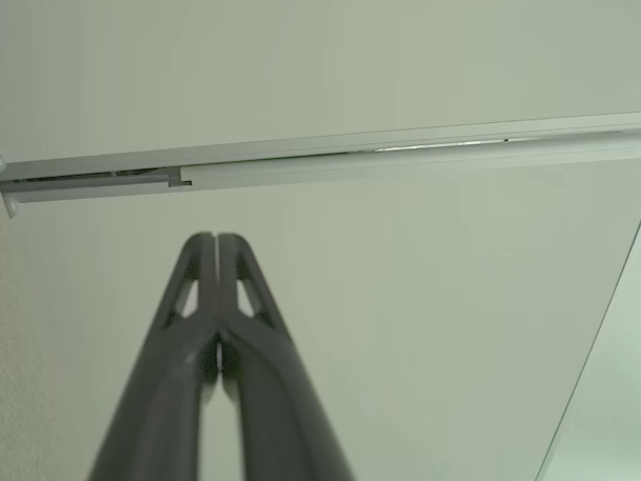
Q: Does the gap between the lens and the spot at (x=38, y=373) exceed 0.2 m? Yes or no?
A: Yes
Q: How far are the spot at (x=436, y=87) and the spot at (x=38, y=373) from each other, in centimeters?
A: Approximately 63 cm
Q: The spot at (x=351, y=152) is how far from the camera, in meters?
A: Approximately 0.79 m
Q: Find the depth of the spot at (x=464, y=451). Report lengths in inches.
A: Approximately 51 in
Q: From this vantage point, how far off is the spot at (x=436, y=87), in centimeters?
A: Approximately 76 cm
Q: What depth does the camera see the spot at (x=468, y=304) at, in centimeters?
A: Approximately 103 cm
